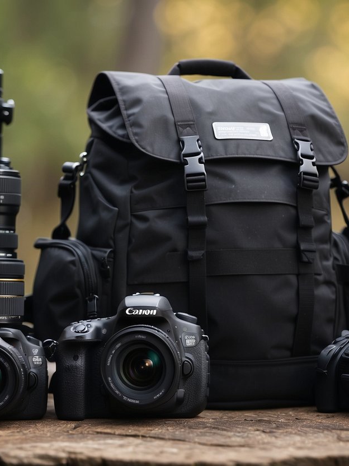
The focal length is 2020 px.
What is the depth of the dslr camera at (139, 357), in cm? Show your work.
Edge pixels: (54, 359), (209, 359)
True size: about 13.7 cm
Size in the image = 209 - 54 = 155 px
Depth = focal length * true size / size in the image = 2020 * 13.7 / 155 = 178.5 cm
